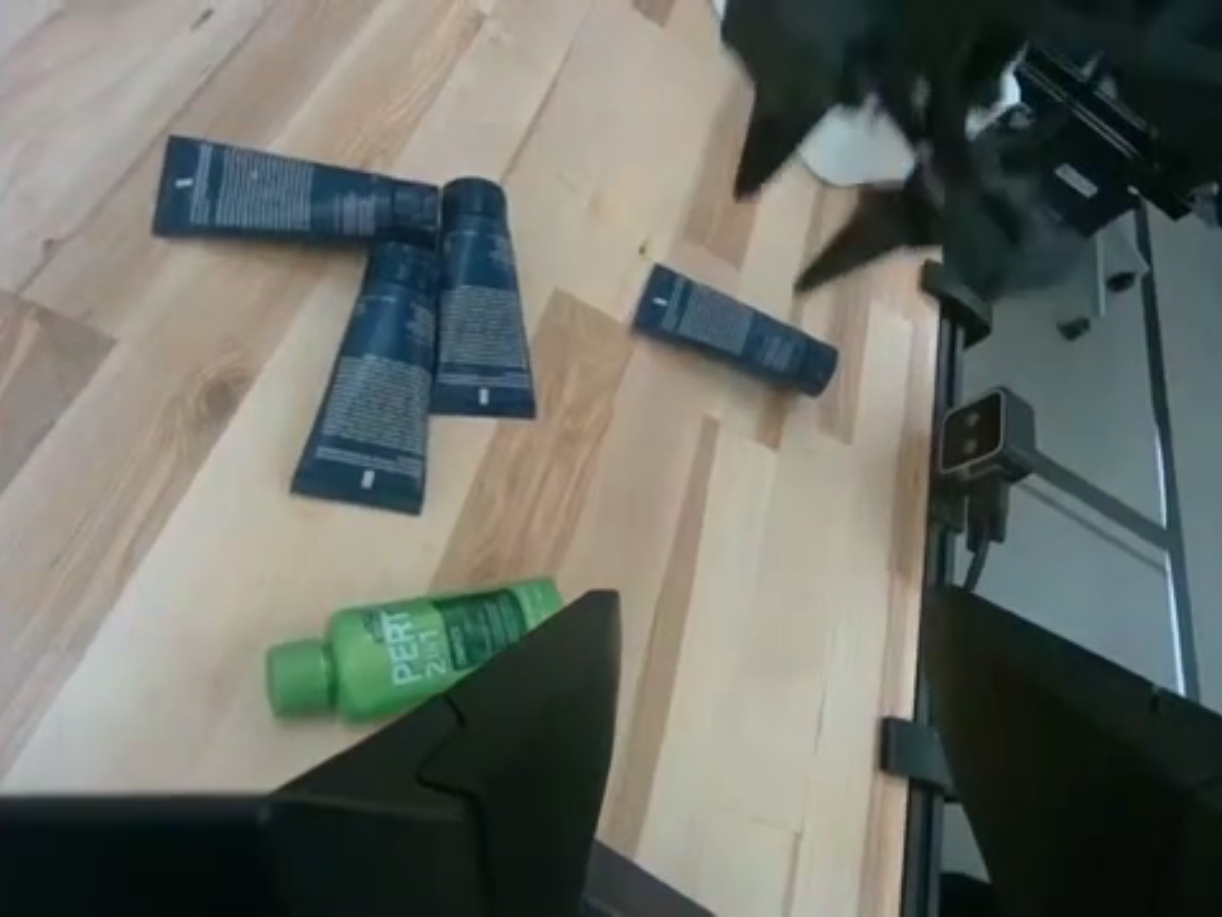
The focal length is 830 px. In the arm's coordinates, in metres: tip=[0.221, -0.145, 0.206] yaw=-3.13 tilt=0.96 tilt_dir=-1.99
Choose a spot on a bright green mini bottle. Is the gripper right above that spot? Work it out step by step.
Bright green mini bottle: pixel (398, 650)
Where the gripper would land: (401, 793)
Offset right in the image ≈ -0.014 m
Offset up in the image ≈ 0.040 m
Image right, in the arm's axes = (cos(yaw), sin(yaw)) = (cos(-3.13), sin(-3.13)) = (-1.000, -0.012)
Image up, in the arm's axes = (-sin(yaw), cos(yaw)) = (0.012, -1.000)
Move = offset right * image right + offset up * image up = -0.014 * (-1.000, -0.012) + 0.040 * (0.012, -1.000) = (0.014, -0.040) m
New position = tip + move = (0.221, -0.145) + (0.014, -0.040) = (0.235, -0.185) m
Length of the move = sqrt(0.014^2 + (-0.040)^2) = 0.042 m
Lined up (within 0.02 m)? 0.042 >= 0.02, so no
